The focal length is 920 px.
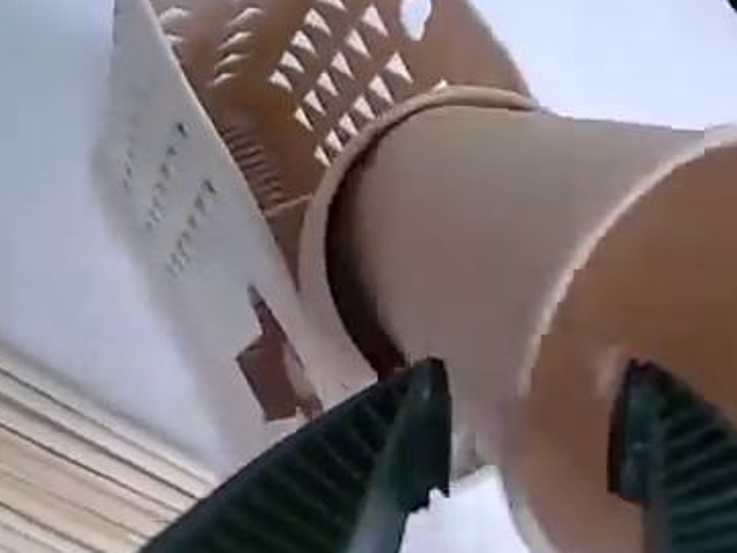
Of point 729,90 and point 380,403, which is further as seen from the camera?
point 729,90

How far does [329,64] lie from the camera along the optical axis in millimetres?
308

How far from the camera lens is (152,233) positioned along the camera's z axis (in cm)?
32.4

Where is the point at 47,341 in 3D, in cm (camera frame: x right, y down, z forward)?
(-10.4, 2.1, 32.3)

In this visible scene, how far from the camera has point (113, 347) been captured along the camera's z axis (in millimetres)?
329

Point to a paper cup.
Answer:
(640, 245)

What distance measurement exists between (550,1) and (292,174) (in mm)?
150

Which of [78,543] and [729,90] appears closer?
[78,543]

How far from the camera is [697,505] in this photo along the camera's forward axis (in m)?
0.098

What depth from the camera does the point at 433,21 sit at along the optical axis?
25.6cm

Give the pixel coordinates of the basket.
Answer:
(213, 31)

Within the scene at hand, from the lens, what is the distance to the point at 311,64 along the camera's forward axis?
31.7cm

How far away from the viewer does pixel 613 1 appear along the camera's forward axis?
41.9cm

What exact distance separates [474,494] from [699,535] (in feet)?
0.895

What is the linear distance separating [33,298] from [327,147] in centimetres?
10.9

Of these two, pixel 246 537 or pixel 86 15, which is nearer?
pixel 246 537

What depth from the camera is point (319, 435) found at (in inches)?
4.59

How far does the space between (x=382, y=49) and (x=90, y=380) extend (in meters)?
0.148

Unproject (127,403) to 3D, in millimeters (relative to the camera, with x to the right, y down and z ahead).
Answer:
(-80, 42, 327)
